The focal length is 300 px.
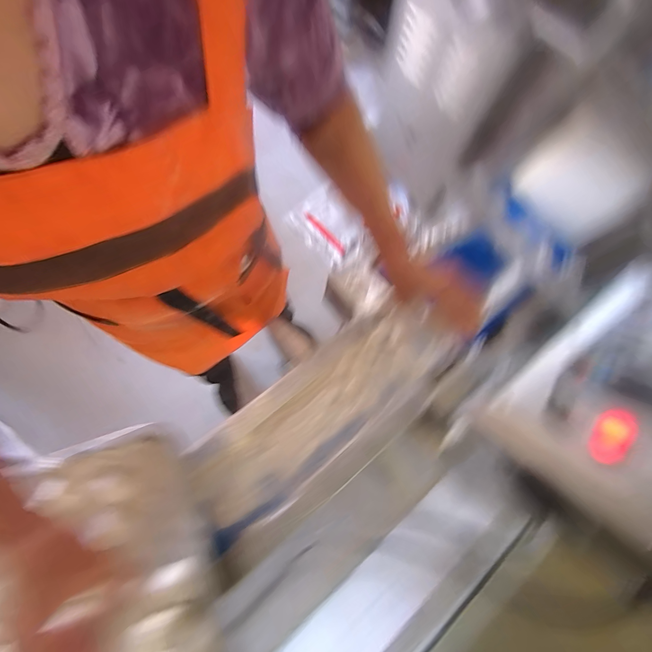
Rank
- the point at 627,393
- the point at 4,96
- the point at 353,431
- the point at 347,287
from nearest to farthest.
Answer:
the point at 4,96 → the point at 627,393 → the point at 353,431 → the point at 347,287

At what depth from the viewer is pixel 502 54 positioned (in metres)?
0.694

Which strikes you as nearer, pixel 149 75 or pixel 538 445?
pixel 149 75

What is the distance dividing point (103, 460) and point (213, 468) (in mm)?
127

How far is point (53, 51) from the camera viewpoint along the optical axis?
13.6cm

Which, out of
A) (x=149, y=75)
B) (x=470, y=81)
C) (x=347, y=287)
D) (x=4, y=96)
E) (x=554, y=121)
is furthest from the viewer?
(x=470, y=81)

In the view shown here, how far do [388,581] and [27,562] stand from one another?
22.70 inches

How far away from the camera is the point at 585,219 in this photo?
0.571 meters

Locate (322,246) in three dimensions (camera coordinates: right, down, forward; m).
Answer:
(-0.013, -0.348, 1.317)

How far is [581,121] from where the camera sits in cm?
51.9

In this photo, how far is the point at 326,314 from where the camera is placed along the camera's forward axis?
1.254m

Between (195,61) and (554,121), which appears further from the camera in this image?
(554,121)

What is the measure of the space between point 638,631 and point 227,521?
0.559 m

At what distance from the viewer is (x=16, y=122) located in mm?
149

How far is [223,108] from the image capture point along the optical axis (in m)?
0.203

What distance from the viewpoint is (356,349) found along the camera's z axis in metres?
0.449

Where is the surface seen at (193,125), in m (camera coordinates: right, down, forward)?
(-0.088, -0.133, 0.200)

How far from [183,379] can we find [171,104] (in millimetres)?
957

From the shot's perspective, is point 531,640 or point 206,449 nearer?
point 206,449

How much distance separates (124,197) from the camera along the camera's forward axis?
0.201m

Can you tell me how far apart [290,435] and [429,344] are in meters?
0.239

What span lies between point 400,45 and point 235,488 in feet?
4.089

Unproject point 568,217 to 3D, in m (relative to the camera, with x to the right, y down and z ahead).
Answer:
(0.484, -0.215, 0.601)
